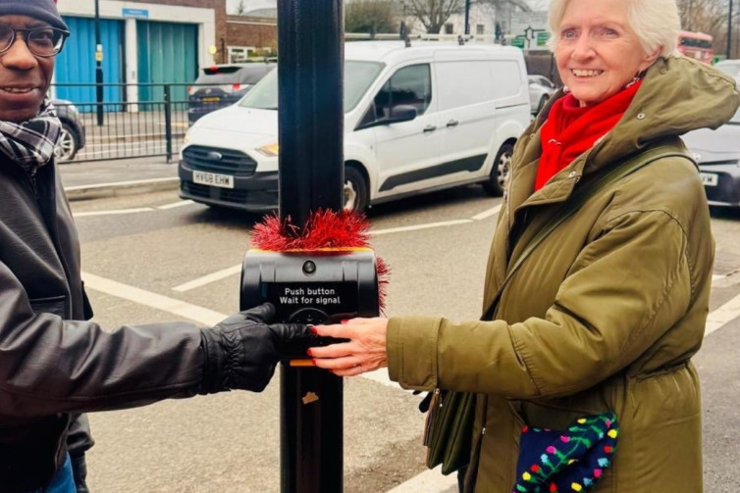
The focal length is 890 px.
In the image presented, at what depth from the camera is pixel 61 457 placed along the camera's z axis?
190 cm

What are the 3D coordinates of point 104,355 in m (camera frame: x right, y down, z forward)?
(-0.48, 0.20, 1.58)

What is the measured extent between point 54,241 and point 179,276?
18.6 feet

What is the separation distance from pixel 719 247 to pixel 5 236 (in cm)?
888

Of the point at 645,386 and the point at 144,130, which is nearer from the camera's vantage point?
the point at 645,386

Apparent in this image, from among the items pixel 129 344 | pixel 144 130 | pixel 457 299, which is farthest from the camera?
pixel 144 130

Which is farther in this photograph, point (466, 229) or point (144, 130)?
point (144, 130)

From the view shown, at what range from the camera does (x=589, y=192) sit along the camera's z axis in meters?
1.90

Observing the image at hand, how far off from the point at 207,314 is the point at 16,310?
189 inches

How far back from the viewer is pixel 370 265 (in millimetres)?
1750

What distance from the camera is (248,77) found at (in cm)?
1904

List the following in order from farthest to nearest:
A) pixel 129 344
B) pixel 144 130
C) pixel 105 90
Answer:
pixel 105 90 > pixel 144 130 > pixel 129 344

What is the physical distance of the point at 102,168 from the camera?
13.9 metres

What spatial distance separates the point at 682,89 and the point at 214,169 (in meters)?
7.97

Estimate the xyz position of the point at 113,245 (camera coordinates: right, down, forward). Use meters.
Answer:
(-2.50, -0.01, 8.56)

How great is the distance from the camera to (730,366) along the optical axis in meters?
5.58

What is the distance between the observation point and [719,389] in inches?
204

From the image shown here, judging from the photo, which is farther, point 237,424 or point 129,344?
point 237,424

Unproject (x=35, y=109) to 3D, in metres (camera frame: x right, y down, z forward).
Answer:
(-0.70, -0.29, 1.83)

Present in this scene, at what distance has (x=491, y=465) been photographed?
205cm

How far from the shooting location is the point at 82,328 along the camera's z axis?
62.7 inches

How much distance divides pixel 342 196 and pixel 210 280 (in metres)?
5.53

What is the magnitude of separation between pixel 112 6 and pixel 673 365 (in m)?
32.8
